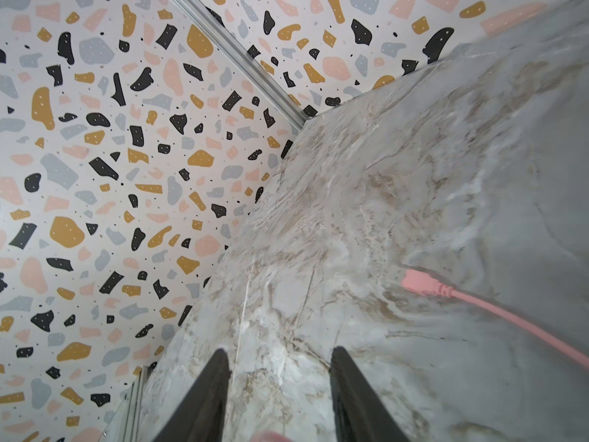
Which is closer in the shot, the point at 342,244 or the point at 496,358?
the point at 496,358

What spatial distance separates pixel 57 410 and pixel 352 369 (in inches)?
31.24

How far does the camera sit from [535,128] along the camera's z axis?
201mm

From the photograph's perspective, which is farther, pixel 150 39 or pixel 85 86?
pixel 150 39

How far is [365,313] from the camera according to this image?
22.3cm

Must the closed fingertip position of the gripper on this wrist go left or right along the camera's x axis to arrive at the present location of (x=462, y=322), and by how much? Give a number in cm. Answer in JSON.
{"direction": "right", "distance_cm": 11.5}

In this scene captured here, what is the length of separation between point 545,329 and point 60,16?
0.809 metres

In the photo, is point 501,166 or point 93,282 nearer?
point 501,166

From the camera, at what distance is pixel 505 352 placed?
146mm

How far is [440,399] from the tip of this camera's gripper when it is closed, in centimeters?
12.2

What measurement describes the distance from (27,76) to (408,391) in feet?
2.500

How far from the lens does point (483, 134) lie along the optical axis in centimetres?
23.2

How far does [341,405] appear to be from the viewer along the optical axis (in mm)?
81

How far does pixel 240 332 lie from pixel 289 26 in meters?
0.517

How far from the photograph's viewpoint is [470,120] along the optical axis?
0.830 ft

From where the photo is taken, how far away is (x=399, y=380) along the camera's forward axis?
0.577ft

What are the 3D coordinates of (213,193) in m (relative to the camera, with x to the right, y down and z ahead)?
(-0.213, -0.067, 0.632)

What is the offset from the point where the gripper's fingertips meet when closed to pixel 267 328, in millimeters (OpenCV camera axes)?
(-28, 77, 219)

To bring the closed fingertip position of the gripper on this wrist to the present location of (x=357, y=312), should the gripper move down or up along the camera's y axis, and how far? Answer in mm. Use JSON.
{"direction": "down", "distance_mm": 28}

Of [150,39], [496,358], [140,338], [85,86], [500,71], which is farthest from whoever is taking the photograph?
[140,338]

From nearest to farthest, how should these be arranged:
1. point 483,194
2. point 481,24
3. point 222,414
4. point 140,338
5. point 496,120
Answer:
point 222,414
point 483,194
point 496,120
point 481,24
point 140,338

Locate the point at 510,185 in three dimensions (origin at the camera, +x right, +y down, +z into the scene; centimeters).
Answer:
(15.8, -2.4, 19.3)

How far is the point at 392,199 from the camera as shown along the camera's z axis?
0.273 meters

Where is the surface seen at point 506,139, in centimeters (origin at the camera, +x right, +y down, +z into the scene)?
(17.2, -6.2, 21.4)

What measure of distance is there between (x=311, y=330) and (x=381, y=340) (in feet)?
0.259

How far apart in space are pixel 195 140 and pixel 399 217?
1.723 ft

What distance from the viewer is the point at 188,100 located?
0.581m
